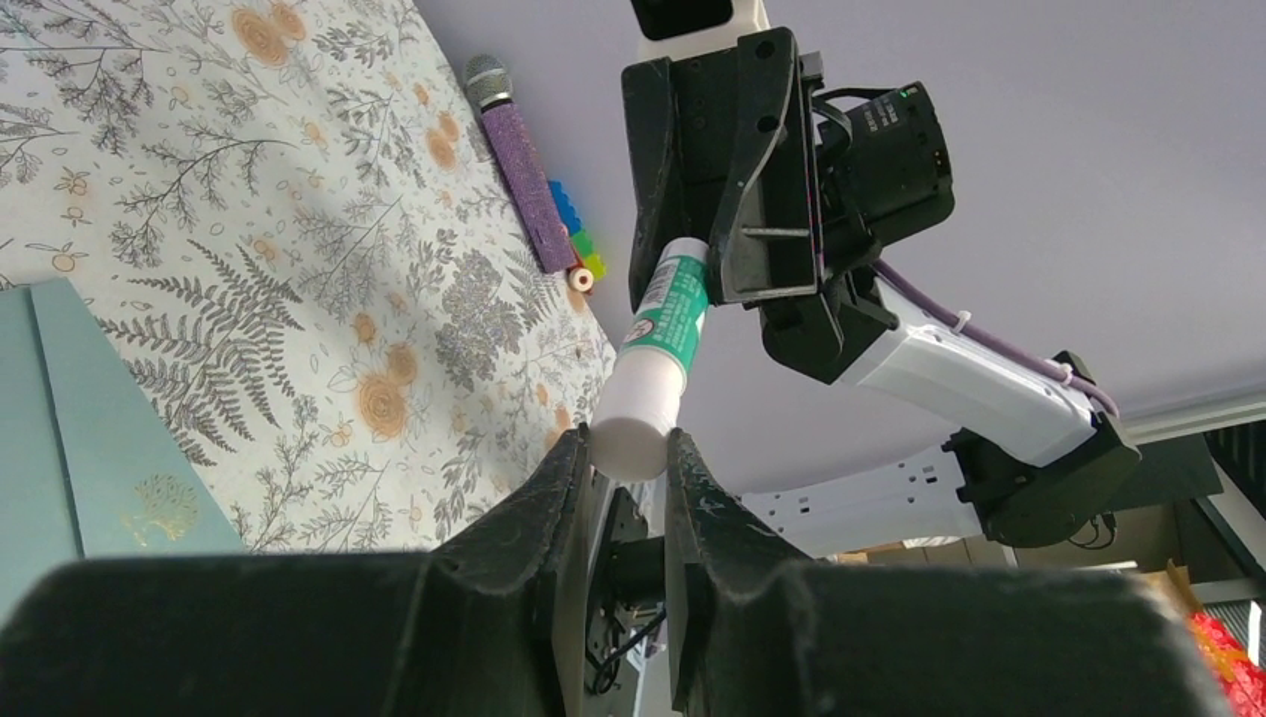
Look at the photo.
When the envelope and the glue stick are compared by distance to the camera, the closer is the glue stick.
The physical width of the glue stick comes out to 0.02 meters.
